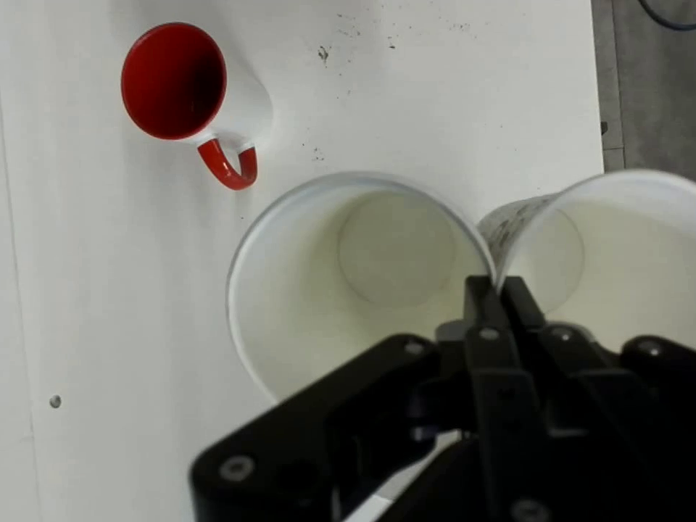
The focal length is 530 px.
how far behind the spot at pixel (483, 127), depth-wise, is the spot at pixel (141, 457) in mm? Roughly is fine.
~89 mm

What's the camera depth reading for the spot at pixel (6, 391) in mm? Roughly is fine.
~583 mm

Which sits in front relative to the camera, the spot at pixel (639, 120) or the spot at pixel (391, 158)?
The spot at pixel (391, 158)

